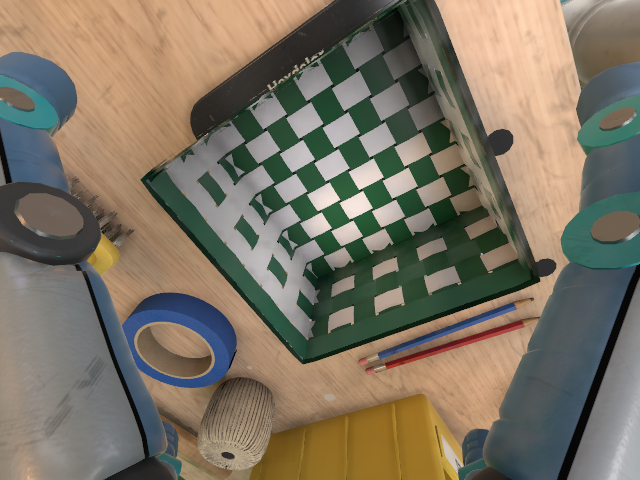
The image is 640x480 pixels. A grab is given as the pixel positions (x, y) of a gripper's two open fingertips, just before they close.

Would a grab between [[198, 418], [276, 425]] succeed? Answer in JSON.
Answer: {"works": true}

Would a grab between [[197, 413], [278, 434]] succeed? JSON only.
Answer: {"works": true}

